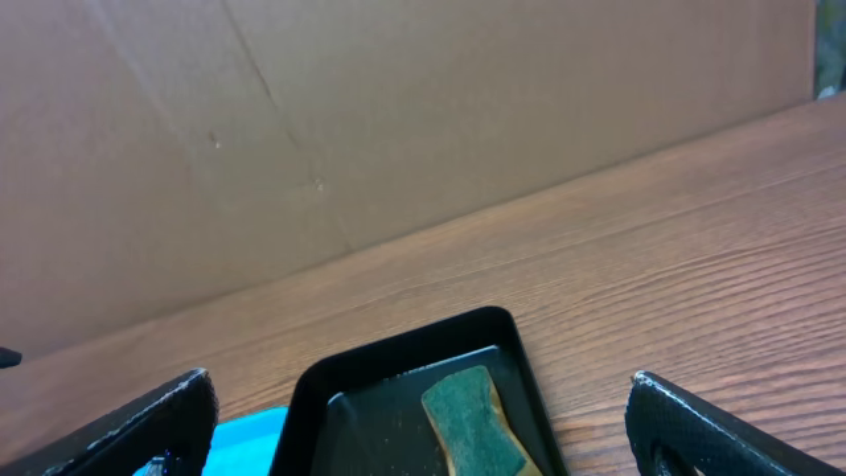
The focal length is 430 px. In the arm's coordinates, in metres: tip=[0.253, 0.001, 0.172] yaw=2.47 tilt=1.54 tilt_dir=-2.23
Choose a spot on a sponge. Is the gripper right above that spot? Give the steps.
Sponge: pixel (463, 405)
Where the gripper would land: below the image
Gap right in the image ≈ -0.027 m
Gap up in the image ≈ 0.133 m
Image right, in the arm's axes = (cos(yaw), sin(yaw)) = (cos(2.47), sin(2.47)) = (-0.783, 0.622)
Image up, in the arm's axes = (-sin(yaw), cos(yaw)) = (-0.622, -0.783)
Move = gap right × image right + gap up × image up = -0.027 × (-0.783, 0.622) + 0.133 × (-0.622, -0.783) = (-0.062, -0.121) m
Goal = tip + move = (0.253, 0.001) + (-0.062, -0.121) = (0.191, -0.120) m
Length of the move = √((-0.062)² + (-0.121)²) = 0.136 m
Lined up (within 0.02 m)? 0.136 ≥ 0.02, so no
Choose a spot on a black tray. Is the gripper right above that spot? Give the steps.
Black tray: pixel (357, 431)
Where the gripper would land: below the image
Gap right in the image ≈ -0.123 m
Gap up in the image ≈ 0.165 m
Image right, in the arm's axes = (cos(yaw), sin(yaw)) = (cos(2.47), sin(2.47)) = (-0.783, 0.622)
Image up, in the arm's axes = (-sin(yaw), cos(yaw)) = (-0.622, -0.783)
Move = gap right × image right + gap up × image up = -0.123 × (-0.783, 0.622) + 0.165 × (-0.622, -0.783) = (-0.006, -0.206) m
Goal = tip + move = (0.253, 0.001) + (-0.006, -0.206) = (0.247, -0.205) m
Length of the move = √((-0.006)² + (-0.206)²) = 0.206 m
Lined up (within 0.02 m)? 0.206 ≥ 0.02, so no
